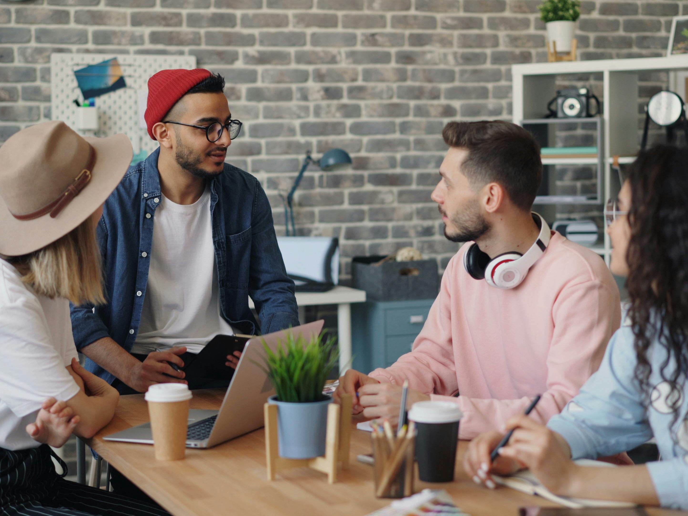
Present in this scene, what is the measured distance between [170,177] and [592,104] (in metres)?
3.20

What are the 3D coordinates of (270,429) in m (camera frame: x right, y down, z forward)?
(-0.12, 0.27, 1.28)

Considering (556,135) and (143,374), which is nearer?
(143,374)

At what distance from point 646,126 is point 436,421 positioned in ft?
10.7

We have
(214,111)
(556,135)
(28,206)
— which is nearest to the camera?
(28,206)

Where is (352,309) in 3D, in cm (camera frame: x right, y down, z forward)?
(5, 27, 428)

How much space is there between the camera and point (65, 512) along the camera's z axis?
150cm

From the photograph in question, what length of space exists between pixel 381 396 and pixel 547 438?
46 cm

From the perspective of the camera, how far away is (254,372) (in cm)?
145

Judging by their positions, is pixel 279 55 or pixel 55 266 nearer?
pixel 55 266

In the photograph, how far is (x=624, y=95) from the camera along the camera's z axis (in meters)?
4.21

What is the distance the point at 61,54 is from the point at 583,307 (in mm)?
3118

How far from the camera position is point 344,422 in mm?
1311

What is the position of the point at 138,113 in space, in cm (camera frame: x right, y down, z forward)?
(-102, -72, 407)

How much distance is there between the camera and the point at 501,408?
1.52 metres

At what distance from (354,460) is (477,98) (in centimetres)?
348

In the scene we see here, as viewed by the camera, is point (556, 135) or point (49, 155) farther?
point (556, 135)

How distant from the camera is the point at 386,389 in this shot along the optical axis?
158 centimetres

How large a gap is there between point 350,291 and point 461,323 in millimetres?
2062

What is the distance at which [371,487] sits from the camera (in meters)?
1.26

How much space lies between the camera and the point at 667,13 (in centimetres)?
473

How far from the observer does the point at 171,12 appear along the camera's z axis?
13.4 feet

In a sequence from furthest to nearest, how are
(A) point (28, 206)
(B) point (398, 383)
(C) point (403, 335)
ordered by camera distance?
(C) point (403, 335), (B) point (398, 383), (A) point (28, 206)
